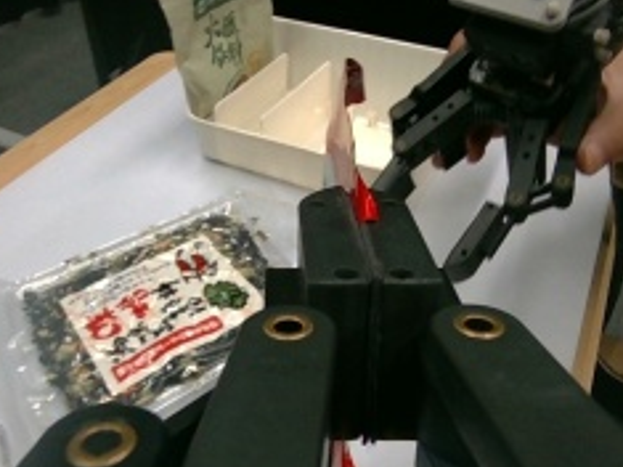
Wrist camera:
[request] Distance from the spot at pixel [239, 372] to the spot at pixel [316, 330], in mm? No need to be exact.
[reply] 14 millimeters
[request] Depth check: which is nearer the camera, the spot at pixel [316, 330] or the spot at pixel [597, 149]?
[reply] the spot at pixel [316, 330]
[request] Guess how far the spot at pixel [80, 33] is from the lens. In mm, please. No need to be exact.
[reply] 2440 millimeters
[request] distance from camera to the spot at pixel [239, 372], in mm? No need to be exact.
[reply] 69 millimeters
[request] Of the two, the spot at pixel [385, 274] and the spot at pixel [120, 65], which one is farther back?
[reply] the spot at pixel [120, 65]
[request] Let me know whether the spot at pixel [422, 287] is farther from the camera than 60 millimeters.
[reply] yes
